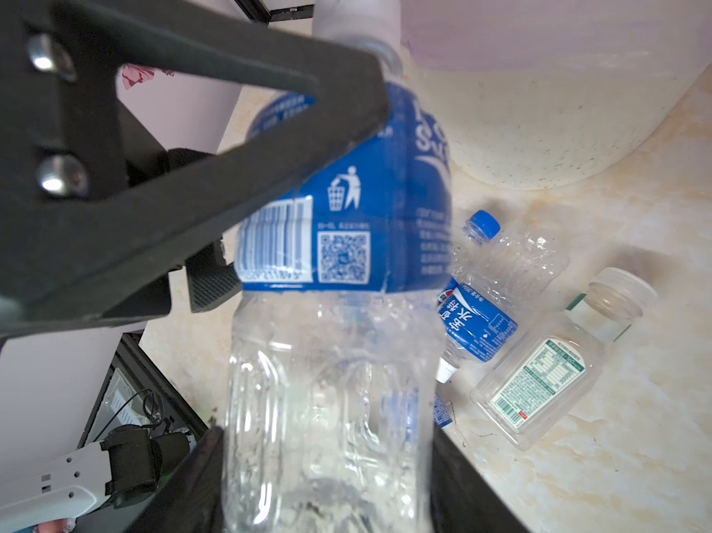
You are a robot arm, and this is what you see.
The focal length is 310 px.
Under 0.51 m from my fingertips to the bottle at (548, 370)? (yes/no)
yes
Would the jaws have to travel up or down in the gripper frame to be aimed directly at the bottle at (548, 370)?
down
